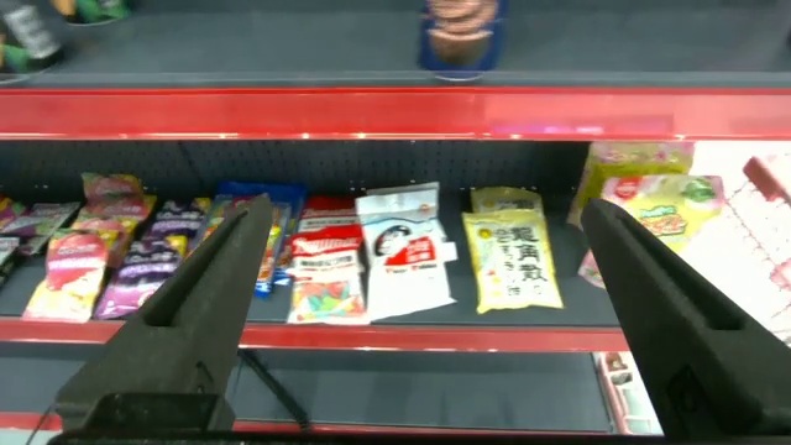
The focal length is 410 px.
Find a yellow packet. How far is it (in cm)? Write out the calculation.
Position in the image: (507, 233)
Edges: (474, 267), (550, 255)
Span in pixels = sqrt((550 - 474)^2 + (267 - 255)^2) = 77 px
Real span: about 13.0 cm
Depth = focal length * real span / span in pixels = 410 * 13.0 / 77 = 69.2 cm
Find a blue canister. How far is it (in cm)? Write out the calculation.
Position in the image: (460, 22)
Edges: (420, 40), (502, 40)
Span in pixels = 502 - 420 = 82 px
Real span: about 6.1 cm
Depth = focal length * real span / span in pixels = 410 * 6.1 / 82 = 30.5 cm
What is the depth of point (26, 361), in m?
1.019
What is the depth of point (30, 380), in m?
0.990
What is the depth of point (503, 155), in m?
0.742
